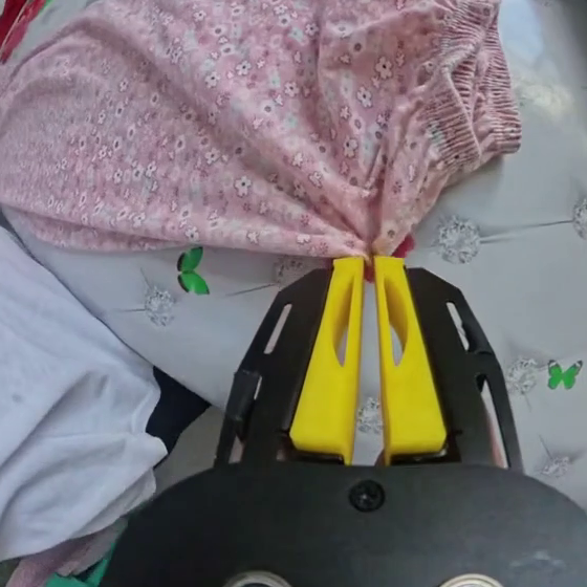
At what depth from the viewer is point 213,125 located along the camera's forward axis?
17.8 centimetres

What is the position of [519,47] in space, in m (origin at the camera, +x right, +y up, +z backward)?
(0.165, 0.191, -0.128)

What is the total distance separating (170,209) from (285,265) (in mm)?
94

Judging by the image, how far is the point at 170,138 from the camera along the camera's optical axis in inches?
7.69

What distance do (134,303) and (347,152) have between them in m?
0.206

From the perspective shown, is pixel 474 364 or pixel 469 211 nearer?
pixel 474 364

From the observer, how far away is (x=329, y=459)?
0.062m

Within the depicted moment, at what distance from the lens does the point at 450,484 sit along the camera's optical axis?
0.043 metres

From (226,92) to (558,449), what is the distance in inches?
14.98

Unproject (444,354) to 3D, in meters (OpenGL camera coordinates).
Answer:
(0.040, -0.017, -0.071)

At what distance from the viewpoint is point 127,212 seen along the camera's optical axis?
8.32 inches

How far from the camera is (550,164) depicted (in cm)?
13.8

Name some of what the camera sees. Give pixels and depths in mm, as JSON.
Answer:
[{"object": "pink floral fabric pants", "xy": [270, 101], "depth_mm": 164}]

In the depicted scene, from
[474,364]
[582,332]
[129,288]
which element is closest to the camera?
[474,364]

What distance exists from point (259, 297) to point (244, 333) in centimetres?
3.0

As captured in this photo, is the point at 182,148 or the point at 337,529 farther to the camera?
the point at 182,148

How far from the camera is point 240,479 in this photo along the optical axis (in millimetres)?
52

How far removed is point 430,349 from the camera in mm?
74
